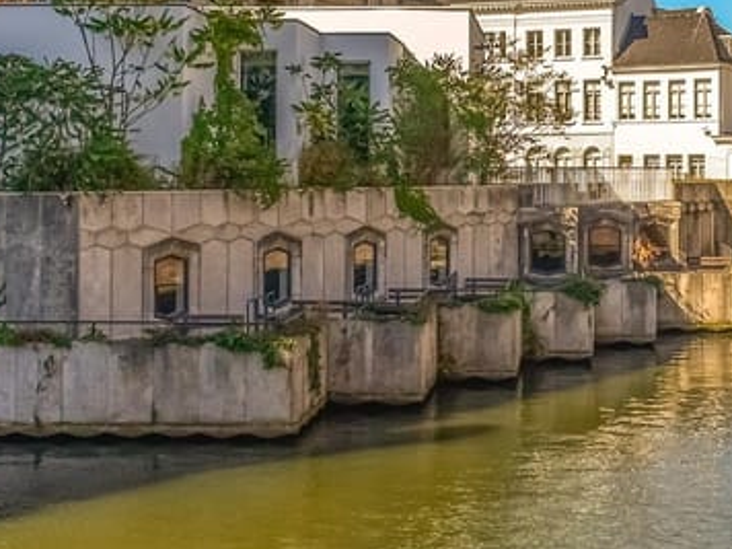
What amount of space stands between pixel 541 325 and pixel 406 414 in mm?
7850

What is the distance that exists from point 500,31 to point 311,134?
4395 centimetres

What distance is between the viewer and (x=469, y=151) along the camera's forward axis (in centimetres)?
4097

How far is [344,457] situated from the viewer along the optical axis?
2523 cm

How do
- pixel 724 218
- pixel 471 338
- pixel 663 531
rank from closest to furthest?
pixel 663 531
pixel 471 338
pixel 724 218

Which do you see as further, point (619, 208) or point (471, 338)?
point (619, 208)

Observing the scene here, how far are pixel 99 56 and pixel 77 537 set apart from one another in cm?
1207

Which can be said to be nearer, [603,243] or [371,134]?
[371,134]

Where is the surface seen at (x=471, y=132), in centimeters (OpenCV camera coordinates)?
(279, -374, 4095)

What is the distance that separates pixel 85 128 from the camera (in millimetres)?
28686

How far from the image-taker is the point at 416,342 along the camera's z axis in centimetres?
2945

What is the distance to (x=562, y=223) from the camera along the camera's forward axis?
43.9m

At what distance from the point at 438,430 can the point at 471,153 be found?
1437 centimetres

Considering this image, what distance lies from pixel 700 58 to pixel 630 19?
6.50m

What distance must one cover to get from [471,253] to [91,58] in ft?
35.8

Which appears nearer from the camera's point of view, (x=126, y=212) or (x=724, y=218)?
(x=126, y=212)

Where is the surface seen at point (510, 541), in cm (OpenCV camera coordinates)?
(186, 339, 2012)

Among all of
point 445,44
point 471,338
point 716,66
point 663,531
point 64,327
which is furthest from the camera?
point 716,66

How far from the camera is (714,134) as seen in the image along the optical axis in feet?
230

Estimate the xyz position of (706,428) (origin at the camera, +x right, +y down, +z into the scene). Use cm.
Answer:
(612, 278, 2792)

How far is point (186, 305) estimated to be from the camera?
93.3 ft

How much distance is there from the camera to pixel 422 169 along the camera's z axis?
38.2 metres

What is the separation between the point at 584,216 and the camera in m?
45.4
